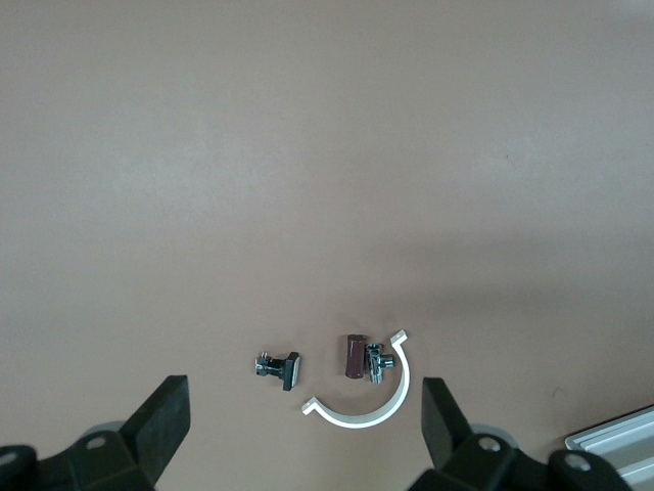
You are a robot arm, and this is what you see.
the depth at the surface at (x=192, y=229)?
59 centimetres, roughly.
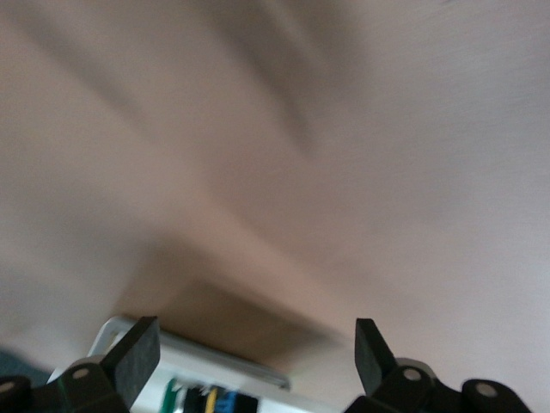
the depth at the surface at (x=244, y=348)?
45 centimetres, roughly.
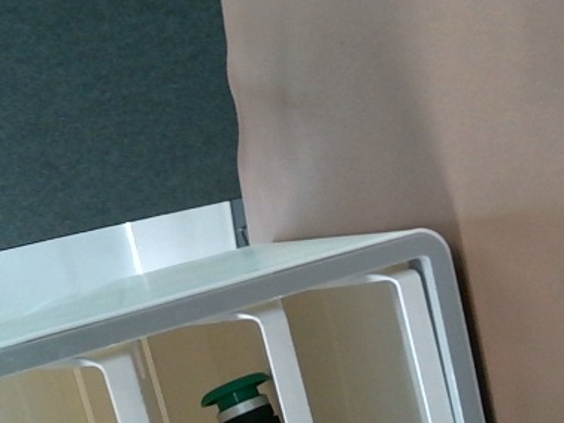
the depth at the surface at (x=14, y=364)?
21 centimetres, roughly.
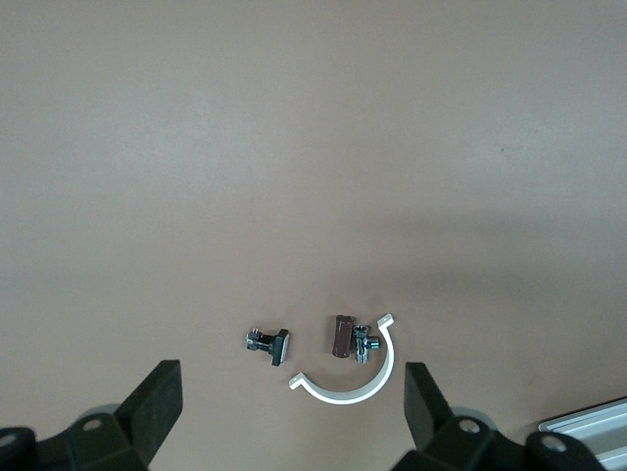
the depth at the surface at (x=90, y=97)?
55 centimetres, roughly.
